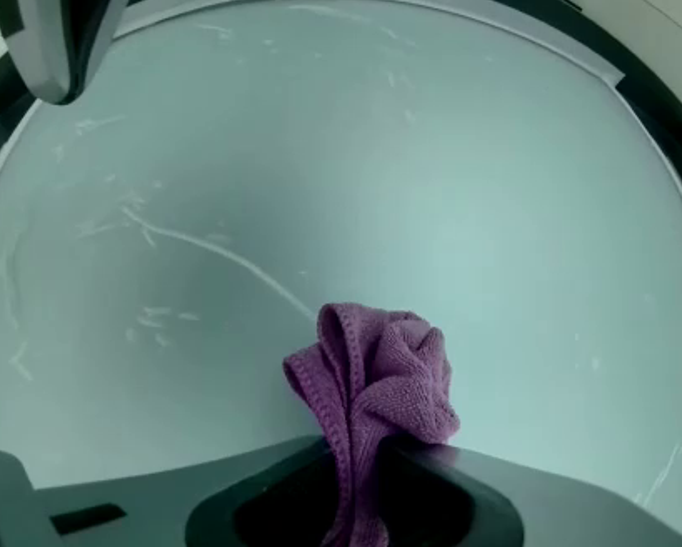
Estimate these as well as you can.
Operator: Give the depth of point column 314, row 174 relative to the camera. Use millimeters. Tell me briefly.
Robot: It's about 169 mm away.
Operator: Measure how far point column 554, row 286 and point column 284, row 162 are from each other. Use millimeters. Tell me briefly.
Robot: Looks like 211 mm.
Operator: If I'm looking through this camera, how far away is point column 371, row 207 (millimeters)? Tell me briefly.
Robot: 160 mm or so.
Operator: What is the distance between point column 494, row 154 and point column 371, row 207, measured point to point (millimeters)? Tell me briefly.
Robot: I'd say 131 mm.
